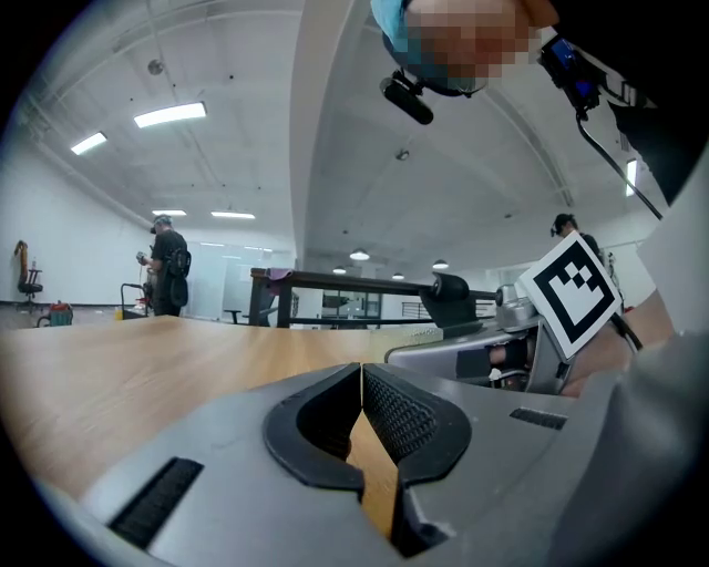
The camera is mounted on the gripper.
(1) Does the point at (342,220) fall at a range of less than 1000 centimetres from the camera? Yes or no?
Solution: Yes.
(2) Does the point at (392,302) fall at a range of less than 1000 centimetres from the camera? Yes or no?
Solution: Yes.
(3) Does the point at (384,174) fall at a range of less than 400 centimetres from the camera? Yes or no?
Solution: Yes.
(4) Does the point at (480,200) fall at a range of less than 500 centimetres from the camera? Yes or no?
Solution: Yes.
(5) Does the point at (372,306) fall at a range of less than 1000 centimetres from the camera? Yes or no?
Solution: Yes.
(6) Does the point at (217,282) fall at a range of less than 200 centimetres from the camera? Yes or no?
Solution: No.
